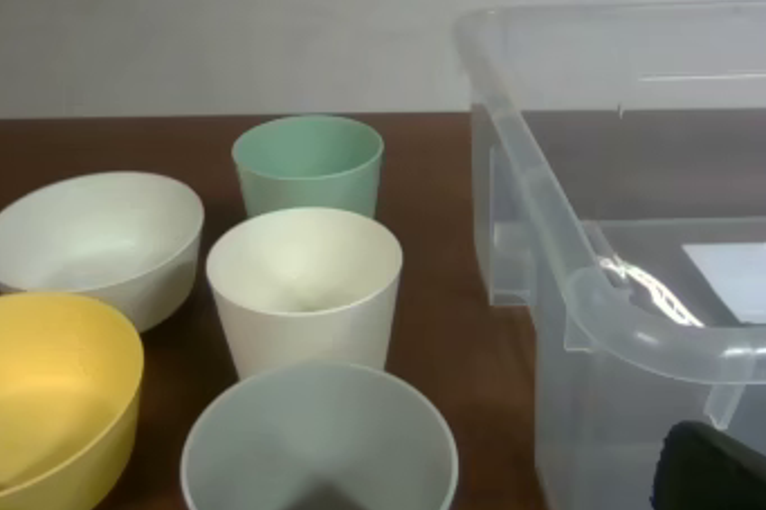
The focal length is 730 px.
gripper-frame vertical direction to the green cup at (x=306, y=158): down
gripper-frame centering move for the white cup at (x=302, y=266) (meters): left by 0.007 and down by 0.097
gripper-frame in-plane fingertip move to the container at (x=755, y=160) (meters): right by 0.255 and down by 0.089
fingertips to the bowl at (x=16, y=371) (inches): 11.4
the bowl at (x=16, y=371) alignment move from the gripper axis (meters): left by 0.142 and down by 0.148
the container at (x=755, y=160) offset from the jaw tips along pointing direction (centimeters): 32.2
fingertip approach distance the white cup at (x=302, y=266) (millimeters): 215
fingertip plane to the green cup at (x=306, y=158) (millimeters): 310
